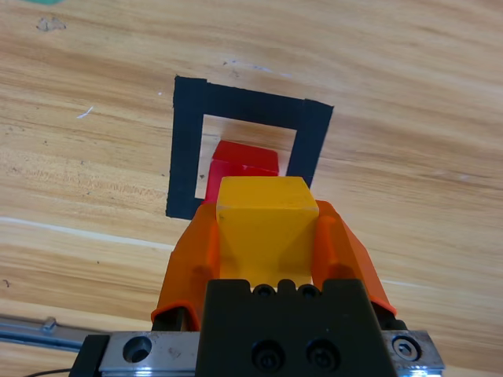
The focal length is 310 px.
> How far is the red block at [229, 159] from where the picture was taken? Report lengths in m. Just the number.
0.179
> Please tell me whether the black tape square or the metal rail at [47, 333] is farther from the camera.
metal rail
